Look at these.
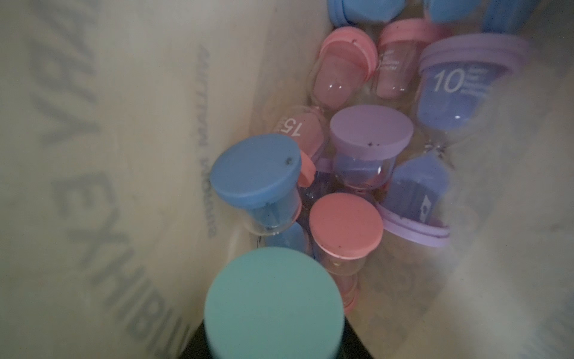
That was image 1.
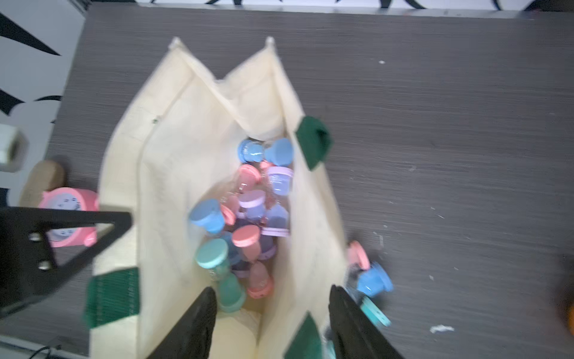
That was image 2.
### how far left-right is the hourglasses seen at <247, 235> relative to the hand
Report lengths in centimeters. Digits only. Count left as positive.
+4.8

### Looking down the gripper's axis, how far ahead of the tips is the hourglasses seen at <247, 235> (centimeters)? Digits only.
15.9

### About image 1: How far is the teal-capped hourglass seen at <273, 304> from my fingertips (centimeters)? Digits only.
3.5

